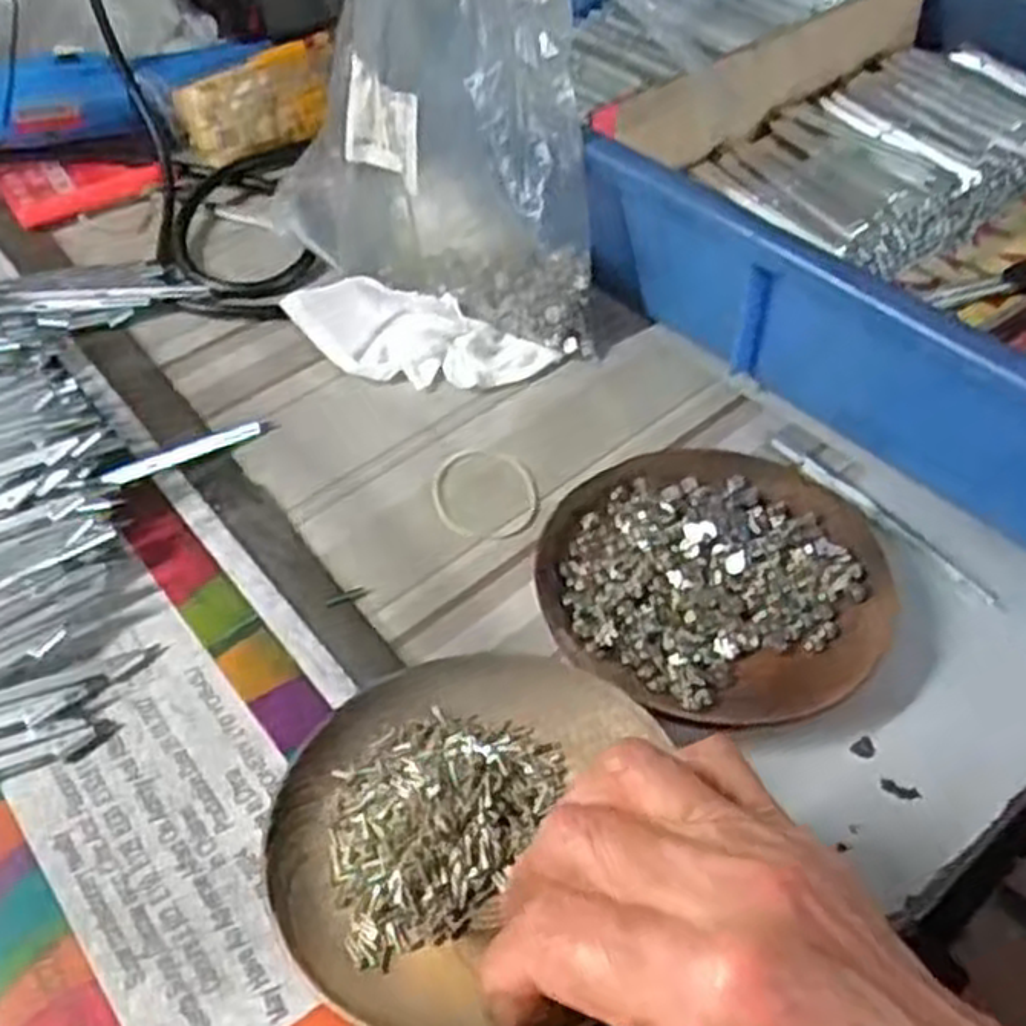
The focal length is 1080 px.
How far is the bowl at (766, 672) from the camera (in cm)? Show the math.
Edge pixels: (534, 588), (896, 588)
Real span ≈ 12.3 cm
Apparent span = 896 - 534 = 362 px
Depth = focal length × real span / apparent span = 1080 × 12.3 / 362 = 36.7 cm
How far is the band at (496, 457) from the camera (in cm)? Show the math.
Edge pixels: (431, 496), (540, 497)
Real span ≈ 4.2 cm
Apparent span = √((540 - 431)² + (497 - 496)²) = 109 px
Depth = focal length × real span / apparent span = 1080 × 4.2 / 109 = 41.6 cm
